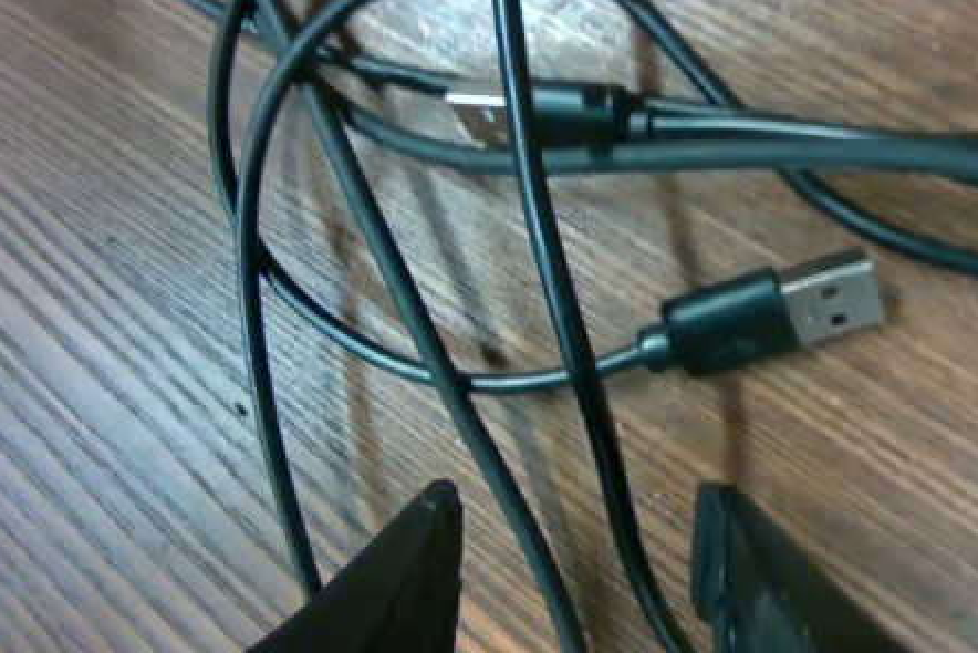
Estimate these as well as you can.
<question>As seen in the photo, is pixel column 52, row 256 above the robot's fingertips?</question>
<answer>yes</answer>
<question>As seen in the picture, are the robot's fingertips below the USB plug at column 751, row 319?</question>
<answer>yes</answer>
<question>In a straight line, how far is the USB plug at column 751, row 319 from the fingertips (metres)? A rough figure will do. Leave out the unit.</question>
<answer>0.04</answer>
